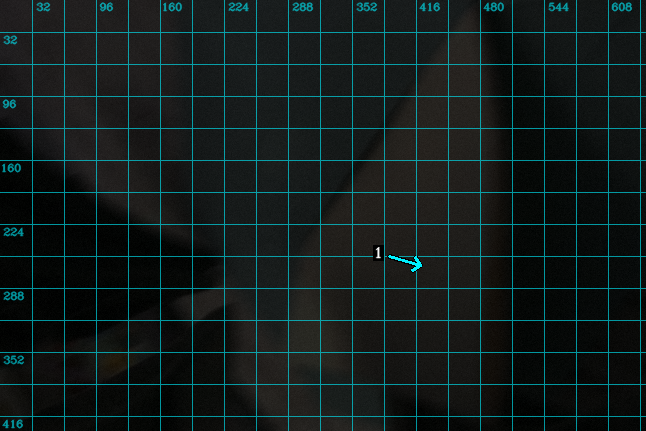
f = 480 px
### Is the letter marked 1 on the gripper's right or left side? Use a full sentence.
With the gripper as reference, the letter marked 1 sits to the right.

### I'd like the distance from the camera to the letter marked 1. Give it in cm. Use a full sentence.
The z-distance from the camera to the letter marked 1 is 10 cm.

